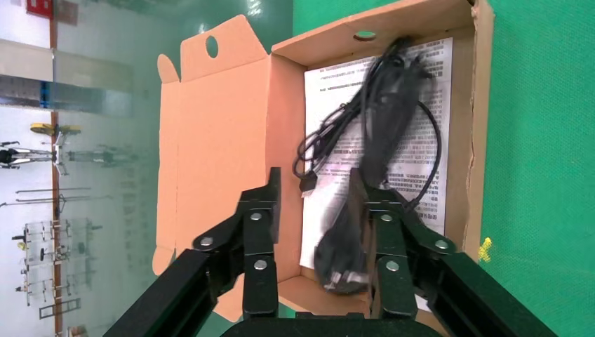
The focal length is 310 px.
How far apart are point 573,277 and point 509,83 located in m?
0.119

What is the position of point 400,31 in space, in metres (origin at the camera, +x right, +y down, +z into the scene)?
(0.075, -0.104, 0.224)

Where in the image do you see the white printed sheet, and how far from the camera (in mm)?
[429,84], 224 mm

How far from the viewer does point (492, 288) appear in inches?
3.44

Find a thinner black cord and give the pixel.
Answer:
[323,144]

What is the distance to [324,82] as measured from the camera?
11.63 inches

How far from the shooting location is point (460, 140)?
210mm

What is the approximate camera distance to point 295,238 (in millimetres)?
326

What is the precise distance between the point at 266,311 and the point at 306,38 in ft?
0.738

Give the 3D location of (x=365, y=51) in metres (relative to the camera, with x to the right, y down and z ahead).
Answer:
(0.058, -0.104, 0.263)

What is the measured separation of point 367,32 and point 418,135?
88mm

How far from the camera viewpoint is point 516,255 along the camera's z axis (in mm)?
189

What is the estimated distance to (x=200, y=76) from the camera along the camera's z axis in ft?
1.239

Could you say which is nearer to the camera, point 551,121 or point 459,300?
point 459,300

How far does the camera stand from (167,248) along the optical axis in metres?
0.451

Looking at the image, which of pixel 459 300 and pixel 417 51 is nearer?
pixel 459 300

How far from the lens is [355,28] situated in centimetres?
22.7

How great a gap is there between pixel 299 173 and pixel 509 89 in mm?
187

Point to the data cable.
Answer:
(379, 140)

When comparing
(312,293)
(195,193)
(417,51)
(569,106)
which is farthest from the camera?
(195,193)
